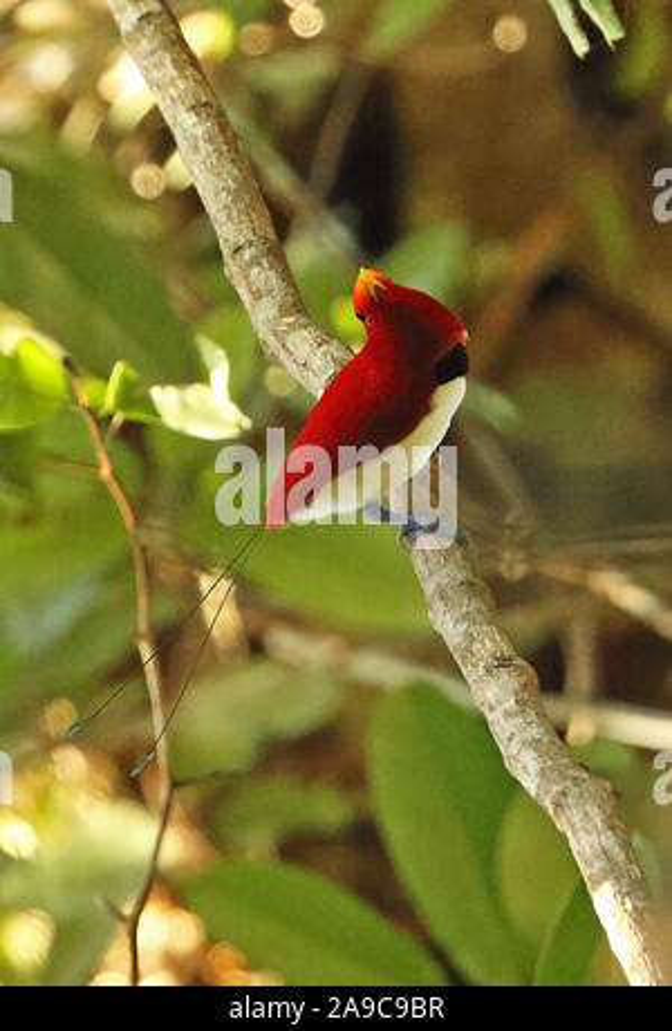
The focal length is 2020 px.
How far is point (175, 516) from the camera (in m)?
1.265
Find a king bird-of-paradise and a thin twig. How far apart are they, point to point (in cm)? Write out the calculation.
King bird-of-paradise: at (366, 426), depth ≈ 76.8 cm
Thin twig: at (144, 660), depth ≈ 100.2 cm
Offset across the image ≈ 15.0 cm
Depth offset = 100.2 − 76.8 = 23.4 cm
Total distance = √(offset across the image² + depth offset²) = √(15.0² + 23.4²) = 27.8 cm
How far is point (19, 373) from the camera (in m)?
0.970
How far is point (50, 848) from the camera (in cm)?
137.0
